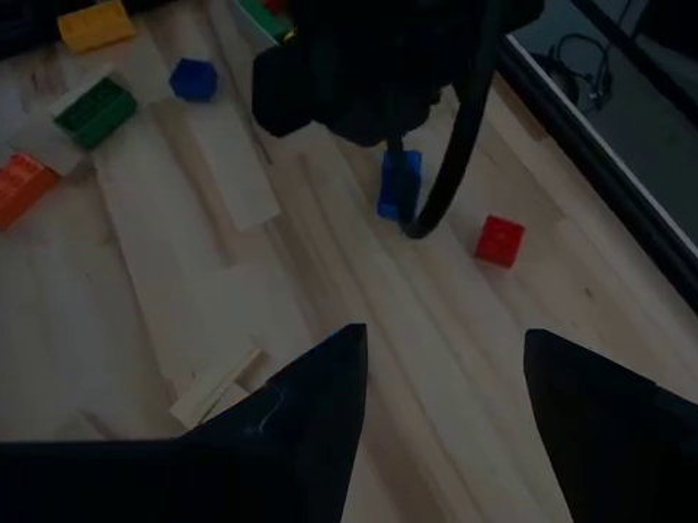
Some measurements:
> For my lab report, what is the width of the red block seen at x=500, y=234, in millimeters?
About 31 mm across.
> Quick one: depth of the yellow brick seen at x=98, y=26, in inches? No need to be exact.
It's roughly 19 in from the lens.
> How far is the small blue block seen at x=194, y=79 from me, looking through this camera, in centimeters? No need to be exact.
The depth is 44 cm.
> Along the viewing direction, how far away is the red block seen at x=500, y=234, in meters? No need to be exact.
The depth is 0.38 m.
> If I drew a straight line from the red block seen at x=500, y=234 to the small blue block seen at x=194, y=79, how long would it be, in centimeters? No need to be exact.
32 cm or so.
